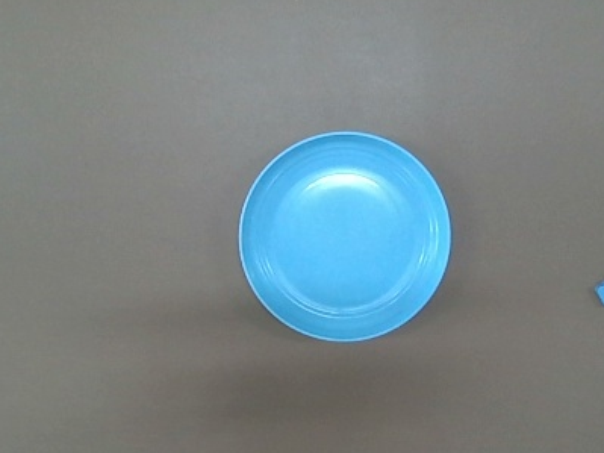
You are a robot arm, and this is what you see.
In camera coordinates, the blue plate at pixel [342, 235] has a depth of 56 centimetres.
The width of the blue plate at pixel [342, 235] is 20 centimetres.
